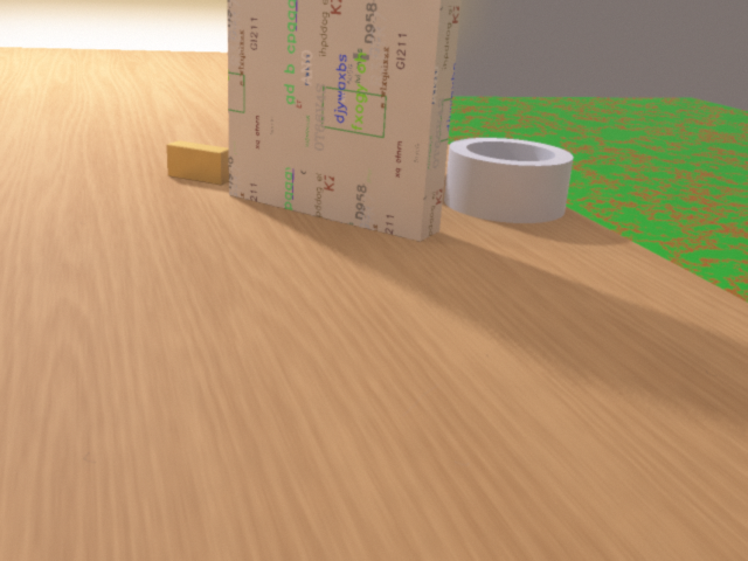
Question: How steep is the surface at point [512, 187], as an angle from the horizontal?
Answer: 90°

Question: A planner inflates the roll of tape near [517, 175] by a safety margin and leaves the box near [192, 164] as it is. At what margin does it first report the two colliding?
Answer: 192 millimeters

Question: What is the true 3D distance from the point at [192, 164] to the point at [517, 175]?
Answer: 286 millimeters

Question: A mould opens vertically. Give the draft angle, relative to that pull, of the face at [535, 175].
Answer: 0°

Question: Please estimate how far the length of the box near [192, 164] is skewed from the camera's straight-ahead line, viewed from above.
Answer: 70°

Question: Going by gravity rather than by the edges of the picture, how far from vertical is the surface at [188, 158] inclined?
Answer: 0°

